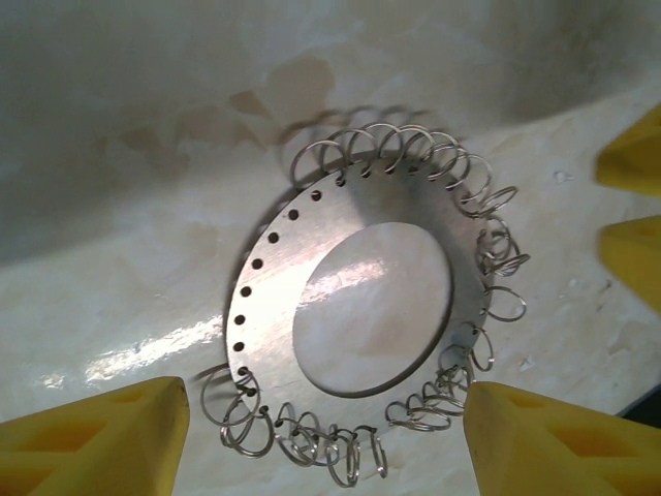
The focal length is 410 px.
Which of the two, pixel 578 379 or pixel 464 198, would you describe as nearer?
pixel 464 198

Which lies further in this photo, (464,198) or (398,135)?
(464,198)

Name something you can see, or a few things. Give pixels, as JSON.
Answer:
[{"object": "keyring", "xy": [263, 311]}]

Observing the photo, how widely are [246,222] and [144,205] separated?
0.116 feet

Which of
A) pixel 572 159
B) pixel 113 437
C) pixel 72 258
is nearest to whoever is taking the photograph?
pixel 113 437

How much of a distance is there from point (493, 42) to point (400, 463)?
0.718ft

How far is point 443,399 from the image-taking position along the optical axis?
0.223 metres

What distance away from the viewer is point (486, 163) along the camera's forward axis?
0.636ft

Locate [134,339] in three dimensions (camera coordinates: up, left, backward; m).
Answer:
(-0.031, 0.067, -0.144)

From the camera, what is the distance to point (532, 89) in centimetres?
19.4

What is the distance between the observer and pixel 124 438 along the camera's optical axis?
67 millimetres

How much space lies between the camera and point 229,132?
0.139 metres

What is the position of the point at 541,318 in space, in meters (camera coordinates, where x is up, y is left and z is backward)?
(-0.041, -0.134, -0.248)

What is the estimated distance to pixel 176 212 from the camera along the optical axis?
0.139m

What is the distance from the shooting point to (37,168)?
11.8cm

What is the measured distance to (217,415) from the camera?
0.168 m

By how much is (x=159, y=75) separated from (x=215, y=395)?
0.120 m

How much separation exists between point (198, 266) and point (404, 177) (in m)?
0.092
